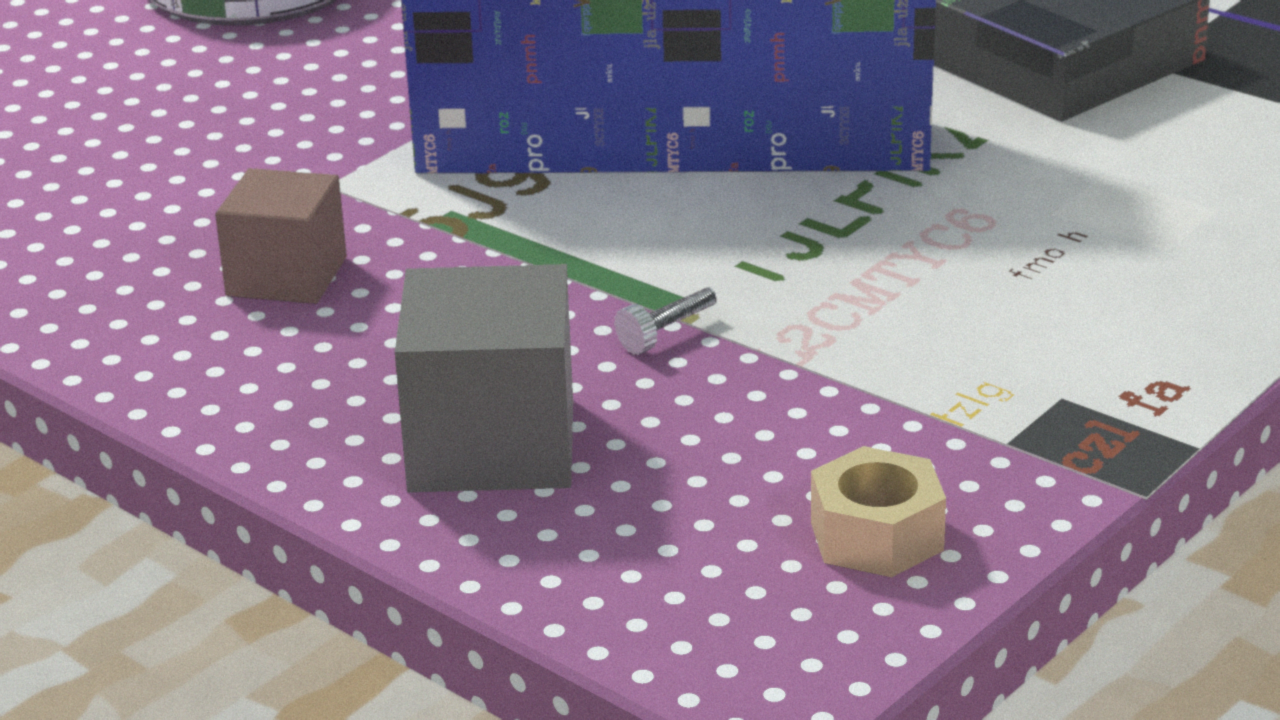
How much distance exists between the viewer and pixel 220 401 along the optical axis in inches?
30.29

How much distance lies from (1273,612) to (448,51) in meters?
1.339

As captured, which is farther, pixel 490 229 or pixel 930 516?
pixel 490 229

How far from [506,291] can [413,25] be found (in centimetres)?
16.1

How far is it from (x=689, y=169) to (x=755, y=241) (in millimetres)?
52

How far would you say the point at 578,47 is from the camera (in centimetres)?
86.0

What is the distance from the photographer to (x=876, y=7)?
0.848 metres

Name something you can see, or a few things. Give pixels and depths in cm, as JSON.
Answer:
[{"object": "bolt", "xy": [646, 323], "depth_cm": 77.6}, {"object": "nut", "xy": [877, 511], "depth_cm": 68.3}]

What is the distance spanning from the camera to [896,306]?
804mm

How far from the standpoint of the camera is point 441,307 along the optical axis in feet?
2.370

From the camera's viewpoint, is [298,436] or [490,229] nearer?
[298,436]

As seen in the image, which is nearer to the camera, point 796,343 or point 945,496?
point 945,496

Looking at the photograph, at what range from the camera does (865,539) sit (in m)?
0.684

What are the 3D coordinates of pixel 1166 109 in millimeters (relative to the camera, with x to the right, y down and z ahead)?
(181, -86, 913)

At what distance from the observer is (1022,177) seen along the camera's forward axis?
0.873 m

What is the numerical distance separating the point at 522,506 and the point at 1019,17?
30.3cm

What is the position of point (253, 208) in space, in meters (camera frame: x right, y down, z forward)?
(-0.118, -0.046, 0.807)

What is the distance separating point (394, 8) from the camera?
1006 mm
